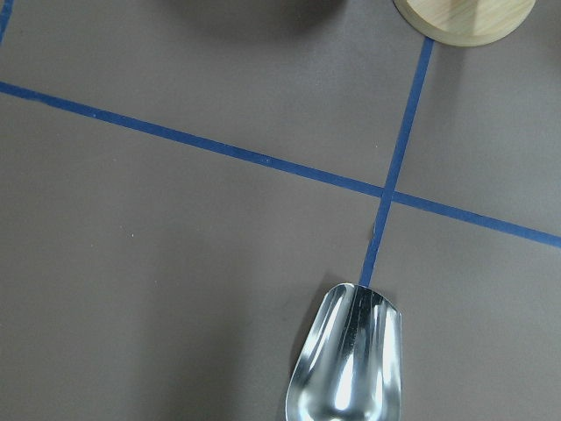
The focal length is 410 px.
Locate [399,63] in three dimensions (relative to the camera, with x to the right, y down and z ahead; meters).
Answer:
(0.114, -0.141, 0.393)

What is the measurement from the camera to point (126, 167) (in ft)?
1.253

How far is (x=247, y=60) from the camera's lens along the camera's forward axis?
390mm

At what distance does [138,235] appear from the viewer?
0.378 m

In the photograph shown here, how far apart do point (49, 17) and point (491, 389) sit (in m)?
0.547

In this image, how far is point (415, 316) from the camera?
37.8 cm

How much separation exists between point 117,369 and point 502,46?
1.571 feet

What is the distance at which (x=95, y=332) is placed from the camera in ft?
1.221

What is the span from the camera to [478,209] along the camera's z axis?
0.386 metres

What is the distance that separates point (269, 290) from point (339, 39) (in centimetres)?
25.1

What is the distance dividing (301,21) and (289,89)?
69 mm

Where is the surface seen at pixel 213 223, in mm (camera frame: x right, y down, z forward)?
(-64, 13, 380)

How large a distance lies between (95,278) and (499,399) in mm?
391

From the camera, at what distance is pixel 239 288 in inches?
14.85

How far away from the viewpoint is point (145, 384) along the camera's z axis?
0.370m

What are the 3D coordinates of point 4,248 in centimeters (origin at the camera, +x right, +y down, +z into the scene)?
(-25.7, 3.7, 37.5)

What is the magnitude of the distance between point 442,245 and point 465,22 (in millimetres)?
213

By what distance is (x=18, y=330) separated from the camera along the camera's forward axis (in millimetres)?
371
